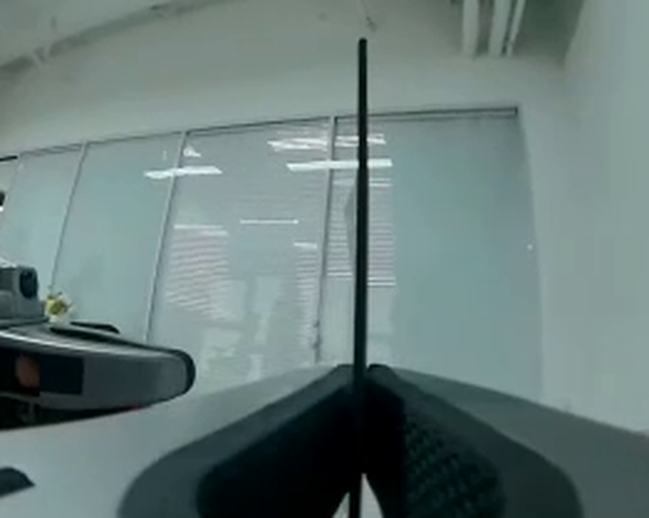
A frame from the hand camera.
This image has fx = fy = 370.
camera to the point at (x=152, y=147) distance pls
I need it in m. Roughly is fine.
2.51
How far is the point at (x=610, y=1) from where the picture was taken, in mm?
1071
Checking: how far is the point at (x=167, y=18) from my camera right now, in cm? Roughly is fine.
276
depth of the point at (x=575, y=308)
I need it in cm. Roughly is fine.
152
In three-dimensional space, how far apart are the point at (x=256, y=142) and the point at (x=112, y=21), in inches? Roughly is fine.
83
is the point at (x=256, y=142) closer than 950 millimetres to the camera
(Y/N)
N
